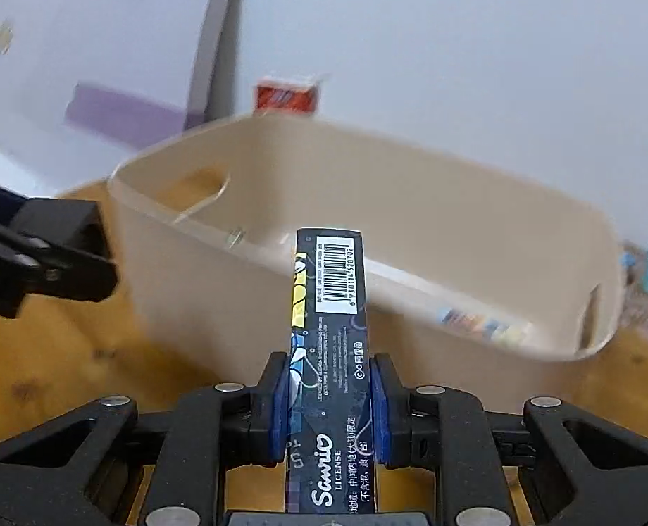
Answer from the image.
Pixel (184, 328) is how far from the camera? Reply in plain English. The image puts pixel (184, 328) at a depth of 29.5 centimeters.
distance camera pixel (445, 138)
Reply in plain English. The image puts pixel (445, 138) at a depth of 65.6 centimeters.
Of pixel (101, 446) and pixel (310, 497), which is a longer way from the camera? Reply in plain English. Of the two, pixel (101, 446) and pixel (310, 497), the farther is pixel (310, 497).
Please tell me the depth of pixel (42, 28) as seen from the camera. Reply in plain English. The depth of pixel (42, 28) is 97.3 centimeters.
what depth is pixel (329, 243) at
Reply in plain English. The distance between the lens and pixel (329, 243) is 15.1 centimeters.
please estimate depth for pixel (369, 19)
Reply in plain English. The estimated depth of pixel (369, 19) from the camera is 65.0 centimeters.
